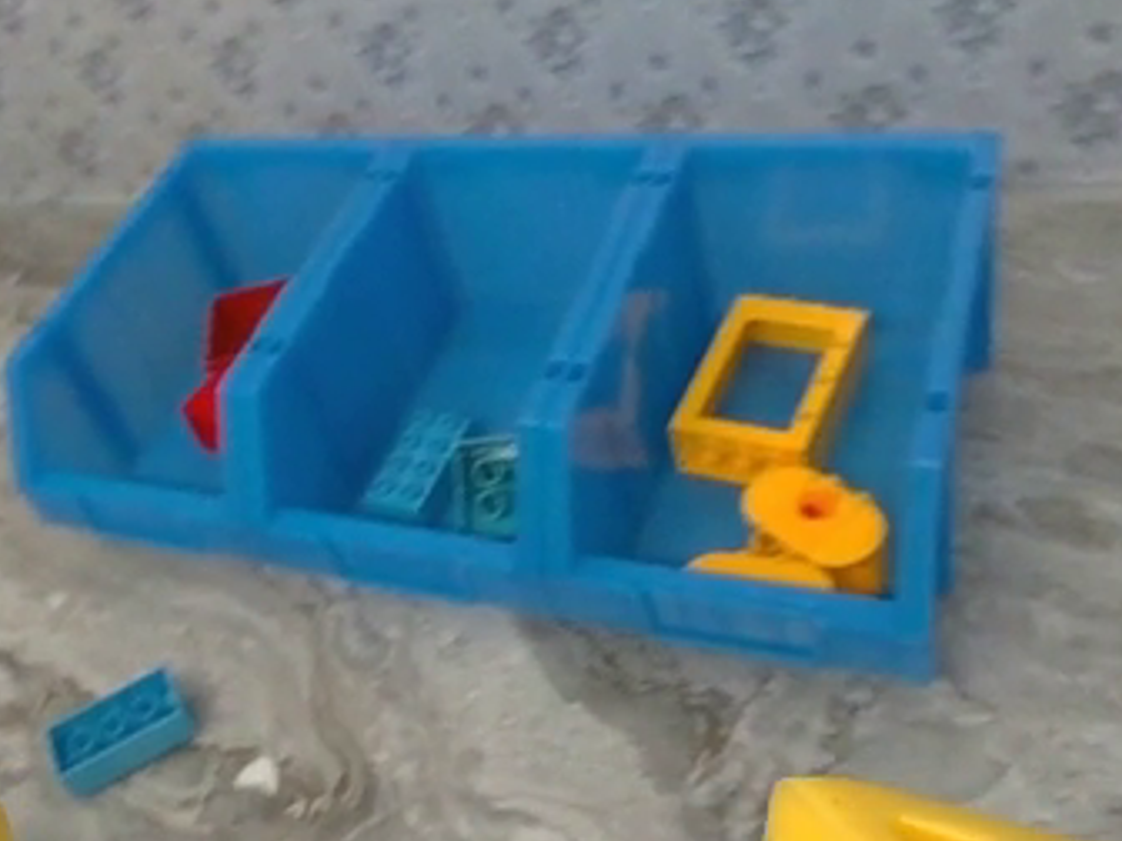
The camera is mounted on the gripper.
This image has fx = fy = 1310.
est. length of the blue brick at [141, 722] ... 6.3 cm
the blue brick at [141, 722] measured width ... 3.7 cm
